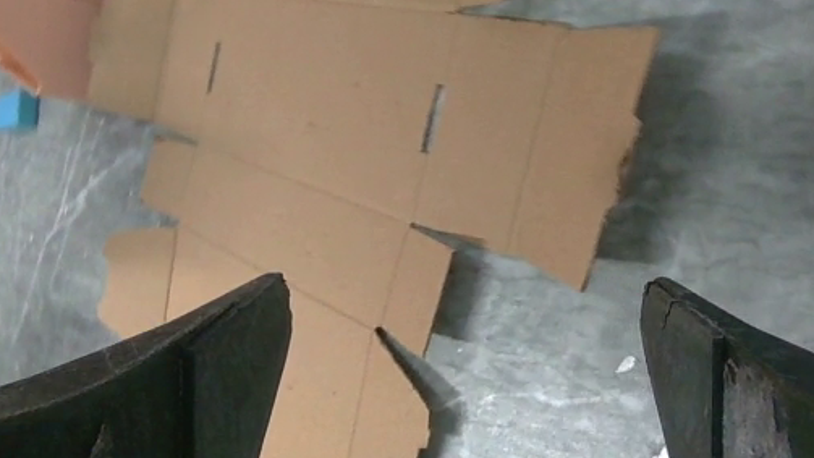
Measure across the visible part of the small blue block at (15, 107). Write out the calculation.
Real span ≈ 3.3 cm
Edges: (15, 91), (15, 131)
Apparent span = 131 - 91 = 40 px
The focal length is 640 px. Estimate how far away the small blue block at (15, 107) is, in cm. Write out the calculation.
Distance from the camera = focal length × real span / apparent span = 640 × 3.3 / 40 = 52.8 cm
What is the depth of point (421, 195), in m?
0.275
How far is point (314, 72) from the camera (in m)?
0.319
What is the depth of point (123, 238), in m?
0.387
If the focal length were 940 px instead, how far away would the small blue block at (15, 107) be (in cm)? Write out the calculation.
Distance from the camera = focal length × real span / apparent span = 940 × 3.3 / 40 = 77.5 cm
